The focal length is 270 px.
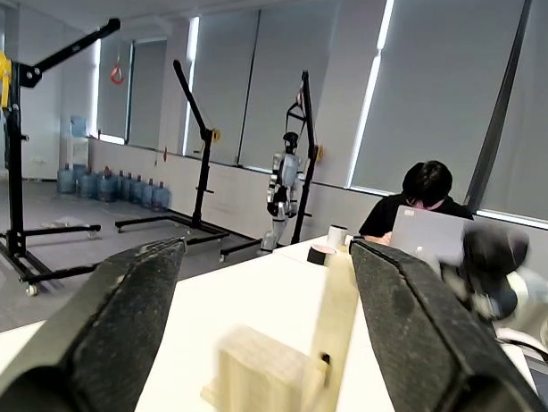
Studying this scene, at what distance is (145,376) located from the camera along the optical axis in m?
0.068

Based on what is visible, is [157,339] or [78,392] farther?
[157,339]

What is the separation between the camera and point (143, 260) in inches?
2.81

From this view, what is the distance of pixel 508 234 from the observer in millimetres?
264

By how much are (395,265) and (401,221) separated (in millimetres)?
1033

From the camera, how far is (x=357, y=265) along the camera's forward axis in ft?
0.311

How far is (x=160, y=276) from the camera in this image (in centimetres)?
7.9

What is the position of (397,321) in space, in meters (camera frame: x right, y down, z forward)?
(0.031, 0.029, 0.066)

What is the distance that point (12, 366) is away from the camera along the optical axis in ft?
0.133

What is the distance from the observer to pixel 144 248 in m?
0.080

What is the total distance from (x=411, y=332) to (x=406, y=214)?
1.041m

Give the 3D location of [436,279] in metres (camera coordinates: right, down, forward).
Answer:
(0.040, 0.018, 0.066)

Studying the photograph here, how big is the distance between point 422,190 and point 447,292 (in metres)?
1.133

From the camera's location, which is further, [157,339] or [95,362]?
[157,339]

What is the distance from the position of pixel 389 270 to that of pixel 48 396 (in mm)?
77

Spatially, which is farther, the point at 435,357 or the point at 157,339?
the point at 157,339

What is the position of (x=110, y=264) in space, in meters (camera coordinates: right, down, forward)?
(-0.042, 0.015, 0.069)

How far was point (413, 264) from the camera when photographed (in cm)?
7.1

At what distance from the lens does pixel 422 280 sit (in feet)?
0.215
